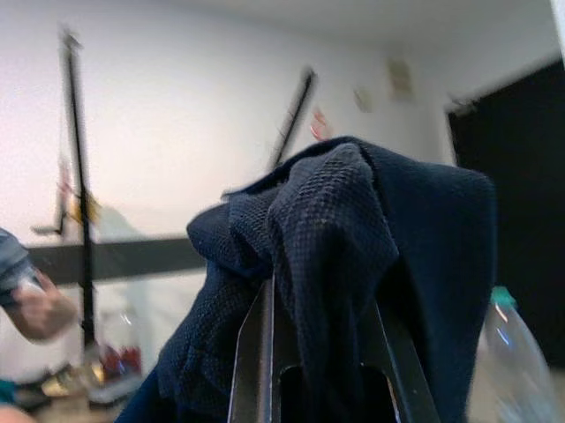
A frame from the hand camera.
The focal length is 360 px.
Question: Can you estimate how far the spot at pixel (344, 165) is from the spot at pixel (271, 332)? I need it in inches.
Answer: 1.4 inches

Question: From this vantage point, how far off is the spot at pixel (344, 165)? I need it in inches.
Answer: 2.7 inches

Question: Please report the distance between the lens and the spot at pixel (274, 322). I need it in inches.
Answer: 2.8 inches

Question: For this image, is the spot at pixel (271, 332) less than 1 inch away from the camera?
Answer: no

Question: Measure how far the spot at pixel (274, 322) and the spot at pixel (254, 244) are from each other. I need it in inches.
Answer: 0.8 inches

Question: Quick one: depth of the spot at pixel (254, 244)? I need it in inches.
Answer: 3.4 inches

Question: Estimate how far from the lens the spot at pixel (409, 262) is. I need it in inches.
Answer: 3.2 inches

